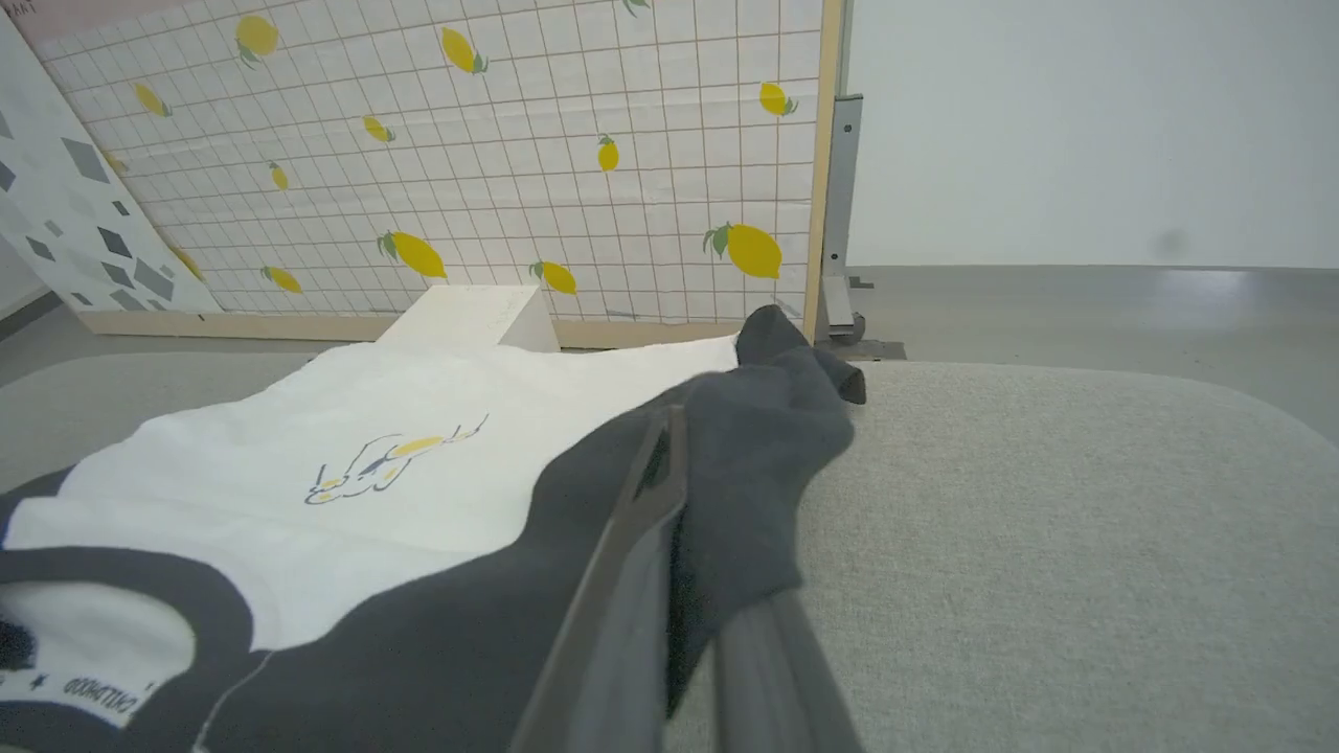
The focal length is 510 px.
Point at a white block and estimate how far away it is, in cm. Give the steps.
Location: (471, 314)
Endpoints: (401, 315), (551, 319)
Span in the image = √((551 - 401)² + (319 - 315)²) = 150 px
Real span ≈ 25.3 cm
Depth = focal length × real span / span in the image = 510 × 25.3 / 150 = 86.0 cm
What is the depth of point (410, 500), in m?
0.232
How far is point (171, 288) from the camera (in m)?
1.073
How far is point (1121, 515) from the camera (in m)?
0.225
